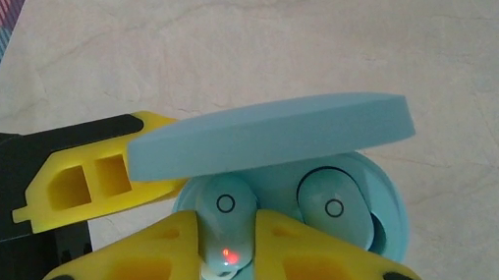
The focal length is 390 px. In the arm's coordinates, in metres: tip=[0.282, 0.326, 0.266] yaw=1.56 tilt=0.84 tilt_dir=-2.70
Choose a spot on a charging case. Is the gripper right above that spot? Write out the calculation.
Charging case: at (389, 217)
Spot straight below the gripper: (226, 233)
Error right in the picture ≈ 0.035 m
Error up in the picture ≈ 0.003 m
Picture right, in the arm's axes = (cos(yaw), sin(yaw)) = (cos(1.56), sin(1.56)) = (0.011, 1.000)
Picture up, in the arm's axes = (-sin(yaw), cos(yaw)) = (-1.000, 0.011)
Move = error right × picture right + error up × picture up = 0.035 × (0.011, 1.000) + 0.003 × (-1.000, 0.011) = (-0.003, 0.035) m
New position = tip + move = (0.282, 0.326) + (-0.003, 0.035) = (0.279, 0.361) m
Length of the move = √((-0.003)² + 0.035²) = 0.035 m
Lined up (within 0.02 m)? 0.035 ≥ 0.02, so no
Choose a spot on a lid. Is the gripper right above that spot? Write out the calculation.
Lid: at (274, 136)
Spot straight below the gripper: (226, 233)
Error right in the picture ≈ 0.022 m
Error up in the picture ≈ 0.018 m
Picture right, in the arm's axes = (cos(yaw), sin(yaw)) = (cos(1.56), sin(1.56)) = (0.011, 1.000)
Picture up, in the arm's axes = (-sin(yaw), cos(yaw)) = (-1.000, 0.011)
Move = error right × picture right + error up × picture up = 0.022 × (0.011, 1.000) + 0.018 × (-1.000, 0.011) = (-0.018, 0.022) m
New position = tip + move = (0.282, 0.326) + (-0.018, 0.022) = (0.264, 0.348) m
Length of the move = √((-0.018)² + 0.022²) = 0.028 m
Lined up (within 0.02 m)? 0.028 ≥ 0.02, so no
